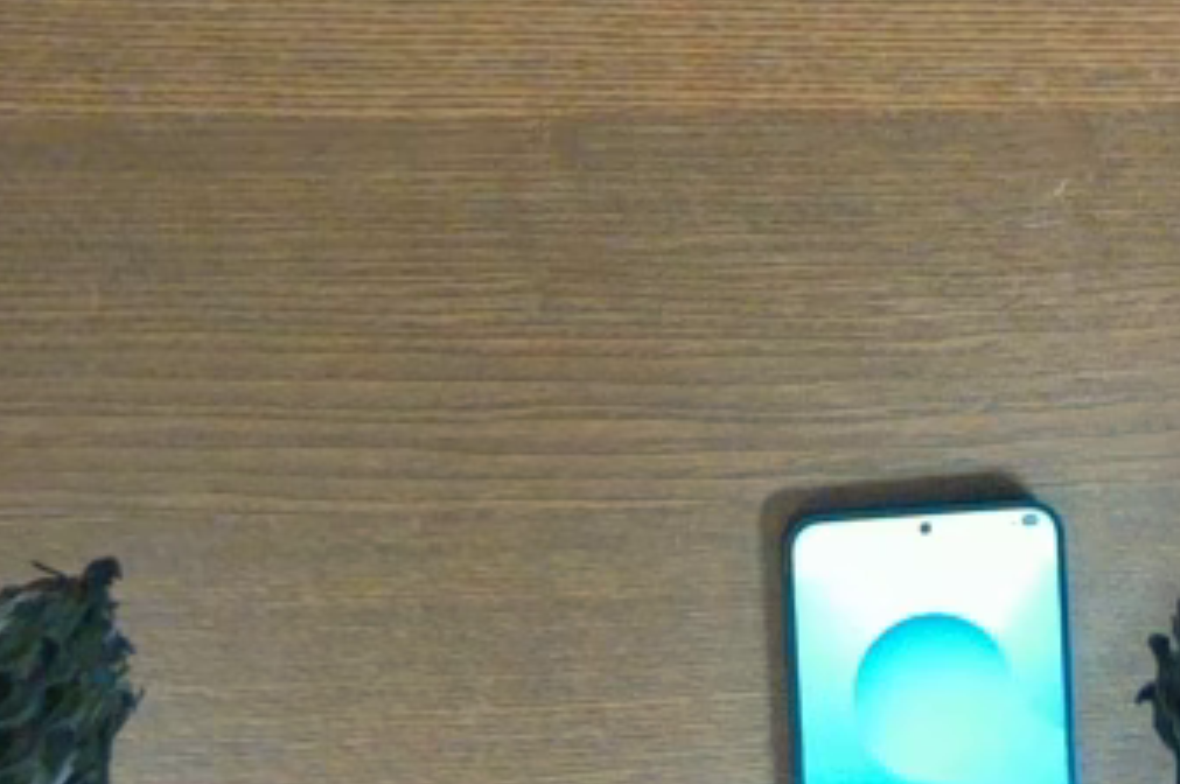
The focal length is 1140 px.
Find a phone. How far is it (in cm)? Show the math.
Pixel: (929, 687)
Edges: (792, 701), (1068, 688)
Size in pixels = sqrt((1068 - 792)**2 + (701 - 688)**2) = 276 px
Actual size ~ 7.5 cm
Depth = focal length * actual size / size in pixels = 1140 * 7.5 / 276 = 31.0 cm
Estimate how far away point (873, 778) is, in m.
0.298
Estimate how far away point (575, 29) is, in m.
0.306
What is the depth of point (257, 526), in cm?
29.6
